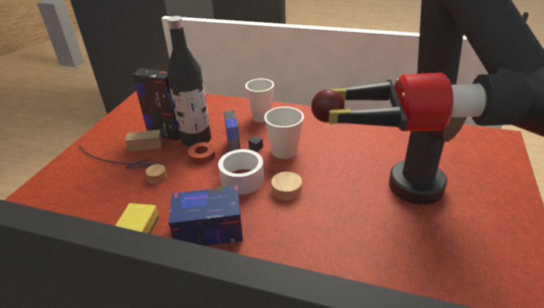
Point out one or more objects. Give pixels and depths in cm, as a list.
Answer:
- box (156, 102): 96.2 cm
- cup (284, 135): 88.8 cm

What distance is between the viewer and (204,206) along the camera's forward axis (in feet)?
2.37

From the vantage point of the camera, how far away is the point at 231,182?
2.725 feet

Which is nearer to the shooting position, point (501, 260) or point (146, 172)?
point (501, 260)

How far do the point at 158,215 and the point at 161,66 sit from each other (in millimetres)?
1384

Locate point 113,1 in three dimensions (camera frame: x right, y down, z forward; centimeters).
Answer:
(-73.5, -70.9, 188.9)

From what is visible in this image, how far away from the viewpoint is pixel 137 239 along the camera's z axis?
0.846ft

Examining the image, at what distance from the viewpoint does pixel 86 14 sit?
1976mm

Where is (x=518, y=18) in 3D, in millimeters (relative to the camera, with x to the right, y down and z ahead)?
(300, -165, 494)

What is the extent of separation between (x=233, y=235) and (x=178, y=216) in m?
0.10

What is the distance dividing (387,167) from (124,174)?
59.0 centimetres

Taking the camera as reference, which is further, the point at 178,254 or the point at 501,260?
the point at 501,260

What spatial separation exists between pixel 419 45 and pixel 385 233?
0.33 meters

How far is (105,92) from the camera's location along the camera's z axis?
2.24 meters

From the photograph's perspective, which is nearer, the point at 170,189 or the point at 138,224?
the point at 138,224

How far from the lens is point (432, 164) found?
0.77m

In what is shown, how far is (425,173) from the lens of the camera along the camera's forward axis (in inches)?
30.64

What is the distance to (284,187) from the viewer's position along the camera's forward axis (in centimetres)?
82.1
